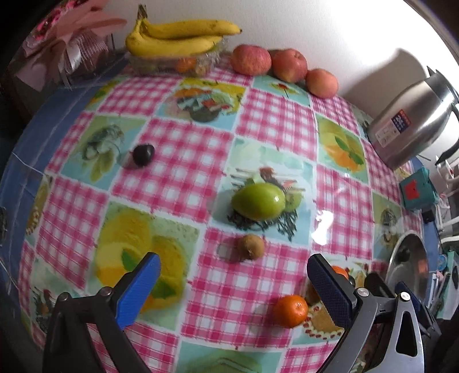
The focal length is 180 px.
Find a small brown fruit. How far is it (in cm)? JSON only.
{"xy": [251, 246], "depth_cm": 15.8}
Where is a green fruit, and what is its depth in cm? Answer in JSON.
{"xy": [258, 202], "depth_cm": 16.3}
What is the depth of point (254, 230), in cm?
18.6
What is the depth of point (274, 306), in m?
0.16
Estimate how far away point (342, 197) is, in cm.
21.7
